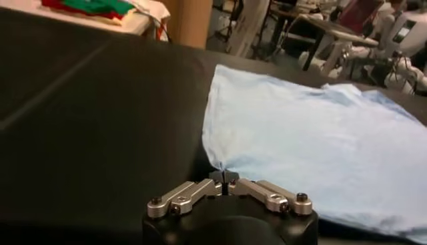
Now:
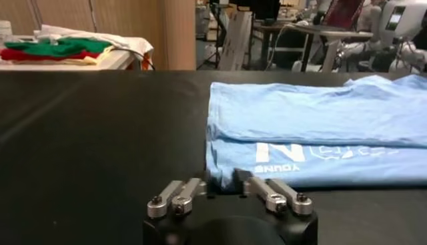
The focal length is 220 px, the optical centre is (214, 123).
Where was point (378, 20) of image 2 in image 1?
[389, 30]
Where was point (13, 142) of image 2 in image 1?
[68, 83]
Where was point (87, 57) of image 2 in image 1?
[114, 18]
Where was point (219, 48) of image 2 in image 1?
[233, 22]
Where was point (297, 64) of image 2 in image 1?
[305, 55]
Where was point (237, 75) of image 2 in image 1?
[240, 61]
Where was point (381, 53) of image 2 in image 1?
[379, 63]
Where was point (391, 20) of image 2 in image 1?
[400, 32]
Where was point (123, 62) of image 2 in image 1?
[142, 27]
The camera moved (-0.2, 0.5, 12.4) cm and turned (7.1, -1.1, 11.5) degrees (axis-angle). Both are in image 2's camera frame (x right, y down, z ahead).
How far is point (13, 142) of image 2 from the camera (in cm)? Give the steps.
Same point in image 1: (68, 83)
Lens distortion: small
Corrected for the turn = (68, 83) rotated by (-7.1, 1.1, -11.5) degrees = (73, 140)
Disparity in x = 73 - 13 = 60 px
Pixels from centre = 73 - 214 = -141 px
Depth = (focal length * move right - pixels from centre * move ahead) / disparity = (220 * (-0.2) - (-141) * 12.4) / 60 = (-44 - (-1748.4)) / 60 = 1704.4 / 60 = 28.4 cm
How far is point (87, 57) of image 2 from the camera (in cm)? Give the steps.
Same point in image 1: (114, 18)
Lens distortion: small
Corrected for the turn = (114, 18) rotated by (-7.1, 1.1, -11.5) degrees = (108, 70)
Disparity in x = 108 - 87 = 21 px
Pixels from centre = 108 - 214 = -106 px
Depth = (focal length * move right - pixels from centre * move ahead) / disparity = (220 * (-0.2) - (-106) * 12.4) / 21 = (-44 - (-1314.4)) / 21 = 1270.4 / 21 = 60.5 cm
